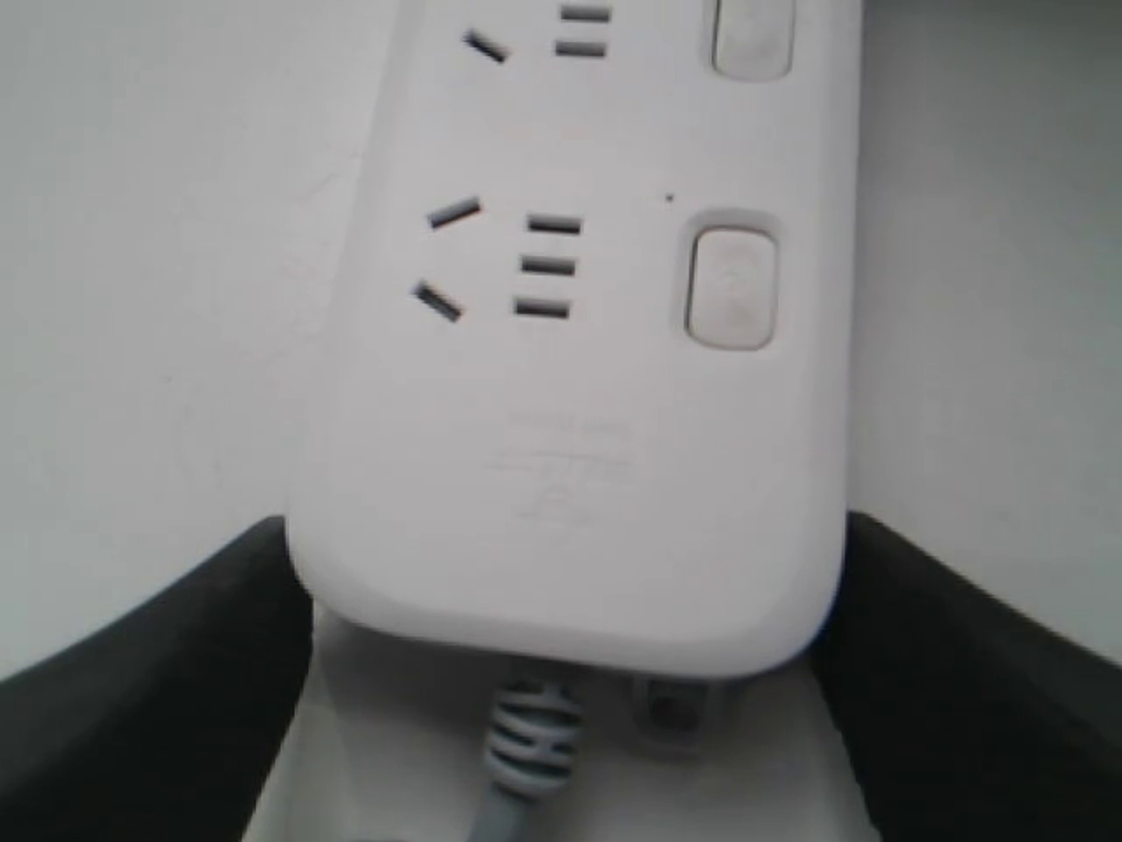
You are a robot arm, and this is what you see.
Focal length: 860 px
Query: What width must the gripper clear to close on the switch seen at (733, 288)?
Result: 1.1 cm
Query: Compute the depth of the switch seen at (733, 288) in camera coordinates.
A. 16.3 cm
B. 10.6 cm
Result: B
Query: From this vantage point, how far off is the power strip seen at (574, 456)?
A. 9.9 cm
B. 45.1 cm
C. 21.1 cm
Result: A
